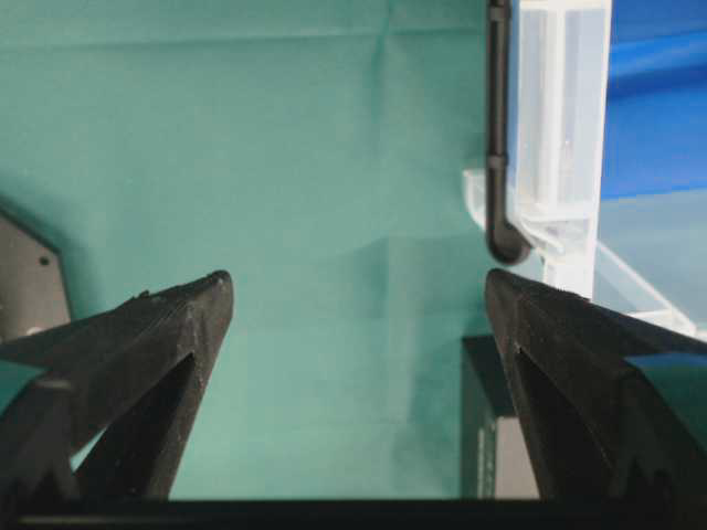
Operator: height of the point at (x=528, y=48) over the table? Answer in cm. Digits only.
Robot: 15.0
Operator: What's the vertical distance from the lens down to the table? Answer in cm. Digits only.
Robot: 38.8
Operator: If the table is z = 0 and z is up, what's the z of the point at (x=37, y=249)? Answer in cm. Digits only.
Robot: 1.5
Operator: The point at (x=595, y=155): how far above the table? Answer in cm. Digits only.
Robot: 16.0
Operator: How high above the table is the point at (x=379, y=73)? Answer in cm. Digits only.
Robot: 0.0
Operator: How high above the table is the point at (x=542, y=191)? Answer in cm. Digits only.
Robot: 15.7
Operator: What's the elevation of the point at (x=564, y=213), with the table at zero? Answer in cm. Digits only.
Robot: 16.0
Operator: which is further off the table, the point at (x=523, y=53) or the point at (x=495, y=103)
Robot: point at (x=523, y=53)
